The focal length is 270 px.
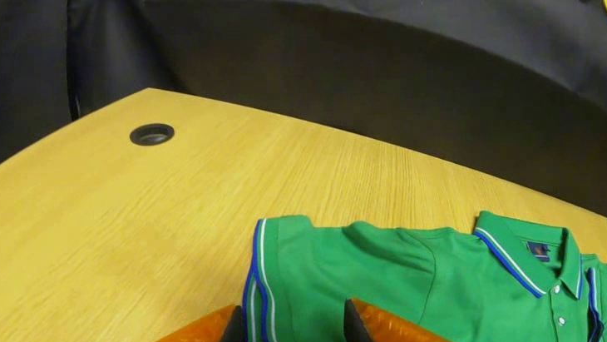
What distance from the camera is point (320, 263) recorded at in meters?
0.176

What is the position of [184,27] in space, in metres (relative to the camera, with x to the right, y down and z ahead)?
(-0.167, -0.232, 0.300)

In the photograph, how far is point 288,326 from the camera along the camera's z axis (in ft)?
0.397

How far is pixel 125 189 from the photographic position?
7.88 inches

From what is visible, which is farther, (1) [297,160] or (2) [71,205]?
(1) [297,160]

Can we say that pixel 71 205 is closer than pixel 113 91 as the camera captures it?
Yes

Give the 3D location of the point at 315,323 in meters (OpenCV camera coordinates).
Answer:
(0.008, 0.095, 0.125)

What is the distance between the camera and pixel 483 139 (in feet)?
1.078

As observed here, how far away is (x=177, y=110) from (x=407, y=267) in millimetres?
351

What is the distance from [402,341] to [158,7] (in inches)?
18.43

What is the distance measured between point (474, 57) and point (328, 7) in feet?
0.649

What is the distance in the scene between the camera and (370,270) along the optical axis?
177 mm

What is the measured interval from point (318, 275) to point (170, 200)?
139mm

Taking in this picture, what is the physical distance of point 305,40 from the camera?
0.298 meters

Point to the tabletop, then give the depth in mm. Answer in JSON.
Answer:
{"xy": [93, 233], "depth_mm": 152}

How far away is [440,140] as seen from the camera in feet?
1.170

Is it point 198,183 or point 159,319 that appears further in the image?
point 198,183

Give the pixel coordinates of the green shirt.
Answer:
(426, 292)

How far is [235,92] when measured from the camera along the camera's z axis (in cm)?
36.5
